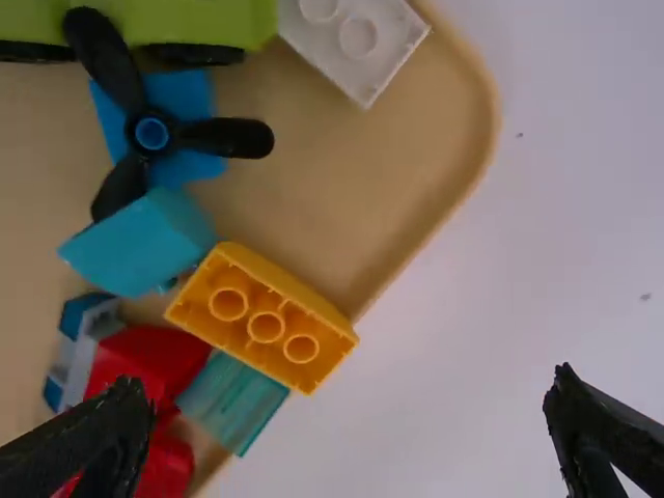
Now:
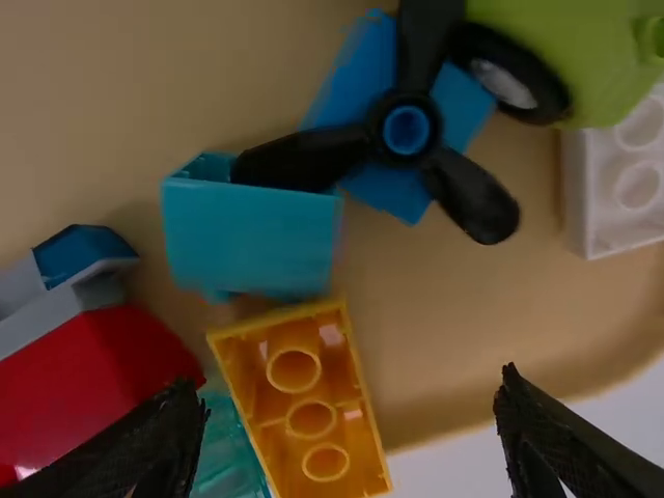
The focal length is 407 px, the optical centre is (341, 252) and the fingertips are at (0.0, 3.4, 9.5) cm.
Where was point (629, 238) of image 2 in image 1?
[386, 73]
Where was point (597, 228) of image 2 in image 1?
[356, 85]
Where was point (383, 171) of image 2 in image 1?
[166, 162]
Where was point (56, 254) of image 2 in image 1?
[69, 322]
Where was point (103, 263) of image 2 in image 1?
[88, 312]
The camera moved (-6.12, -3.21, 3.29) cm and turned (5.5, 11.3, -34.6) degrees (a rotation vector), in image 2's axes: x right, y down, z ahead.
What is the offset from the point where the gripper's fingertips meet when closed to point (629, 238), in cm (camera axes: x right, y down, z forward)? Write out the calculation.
Same point in image 1: (386, 73)
Lens distortion: small
Corrected for the turn = (386, 73) rotated by (-5.5, -11.3, 34.6) degrees = (387, 150)
Parallax in x = 387 − 629 = -242 px
Pixels from centre = 387 − 341 = 46 px
Depth = (focal length × move right − pixels from centre × move ahead) ÷ parallax = (407 × (-6.12) − 46 × 3.29) ÷ (-242) = (-2490.84 − 151.34) ÷ (-242) = -2642.18 ÷ (-242) = 10.9 cm
Right of the camera = (x − centre x) × depth ÷ focal length = (629 − 341) × 10.9 ÷ 407 = 7.7 cm
Down from the camera = (y − centre y) × depth ÷ focal length = (238 − 252) × 10.9 ÷ 407 = -0.4 cm
From the fingertips = (right, down, depth) − fingertips = (7.7, -0.4, 10.9) − (0.0, 3.4, 9.5) = (7.7, -3.8, 1.4) cm
Would closing now pinch that exact spot? no
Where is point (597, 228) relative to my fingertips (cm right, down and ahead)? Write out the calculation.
Same point in image 1: (356, 85)
Lens distortion: small
Corrected for the turn = (356, 85) rotated by (-5.5, -11.3, 34.6) degrees = (359, 142)
Parallax in x = 359 − 597 = -238 px
Pixels from centre = 359 − 341 = 18 px
Depth = (focal length × move right − pixels from centre × move ahead) ÷ parallax = (407 × (-6.12) − 18 × 3.29) ÷ (-238) = (-2490.84 − 59.22) ÷ (-238) = -2550.06 ÷ (-238) = 10.7 cm
Right of the camera = (x − centre x) × depth ÷ focal length = (597 − 341) × 10.7 ÷ 407 = 6.7 cm
Down from the camera = (y − centre y) × depth ÷ focal length = (228 − 252) × 10.7 ÷ 407 = -0.6 cm
From the fingertips = (right, down, depth) − fingertips = (6.7, -0.6, 10.7) − (0.0, 3.4, 9.5) = (6.7, -4.0, 1.2) cm
Would closing now pinch that exact spot? no
